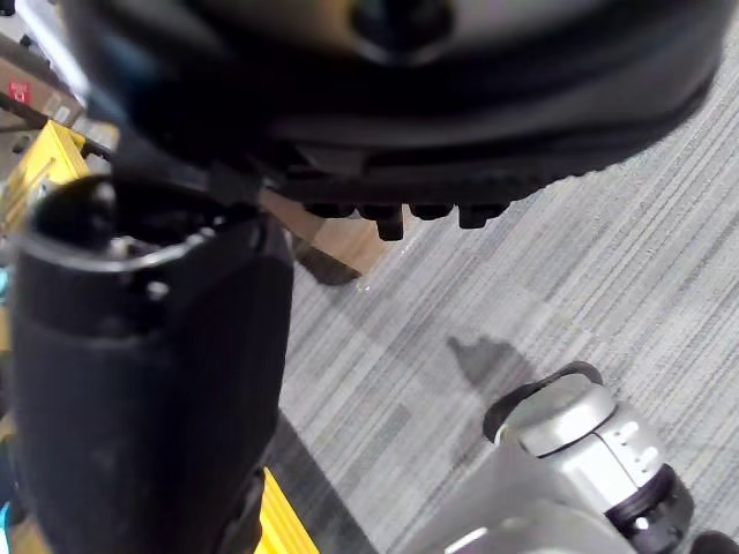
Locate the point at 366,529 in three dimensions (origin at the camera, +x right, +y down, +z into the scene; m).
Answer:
(-0.019, 0.424, 0.608)

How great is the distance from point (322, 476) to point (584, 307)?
1.788 feet

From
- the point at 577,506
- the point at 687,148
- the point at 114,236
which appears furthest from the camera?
the point at 687,148

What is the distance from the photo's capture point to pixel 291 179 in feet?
0.199

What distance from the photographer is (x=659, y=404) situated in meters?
0.493

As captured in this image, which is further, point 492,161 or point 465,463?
point 465,463

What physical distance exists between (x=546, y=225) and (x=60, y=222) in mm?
640

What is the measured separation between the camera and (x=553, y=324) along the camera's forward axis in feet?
1.833

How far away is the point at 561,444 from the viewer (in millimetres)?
245

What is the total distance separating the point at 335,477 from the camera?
2.124ft

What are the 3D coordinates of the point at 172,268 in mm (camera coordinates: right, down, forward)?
(-29, -2, 50)

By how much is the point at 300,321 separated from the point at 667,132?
0.724m

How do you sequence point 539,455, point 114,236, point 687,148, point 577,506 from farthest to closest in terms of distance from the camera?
point 687,148 → point 539,455 → point 577,506 → point 114,236

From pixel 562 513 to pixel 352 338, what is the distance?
0.534m

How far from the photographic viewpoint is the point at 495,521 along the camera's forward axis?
0.174 meters

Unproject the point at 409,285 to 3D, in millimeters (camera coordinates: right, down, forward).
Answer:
(61, 4, 663)

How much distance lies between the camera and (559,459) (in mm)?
238

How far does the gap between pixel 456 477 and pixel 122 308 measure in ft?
2.056

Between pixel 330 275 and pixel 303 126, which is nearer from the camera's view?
pixel 303 126

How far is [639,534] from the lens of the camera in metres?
0.219

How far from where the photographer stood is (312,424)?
0.687m

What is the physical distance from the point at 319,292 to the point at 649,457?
1.970ft
